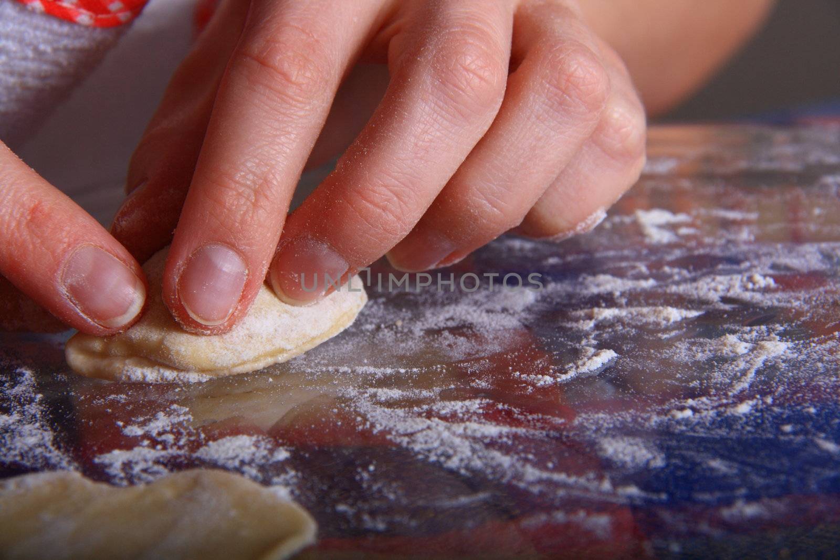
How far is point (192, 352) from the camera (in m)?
0.293
